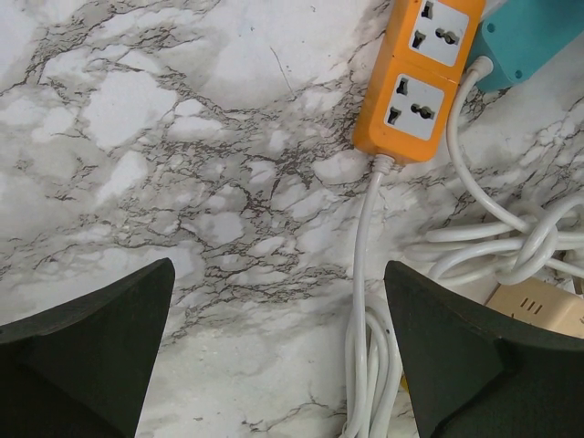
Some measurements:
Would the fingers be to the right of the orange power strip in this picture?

No.

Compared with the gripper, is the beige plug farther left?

No.

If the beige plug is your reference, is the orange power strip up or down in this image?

up

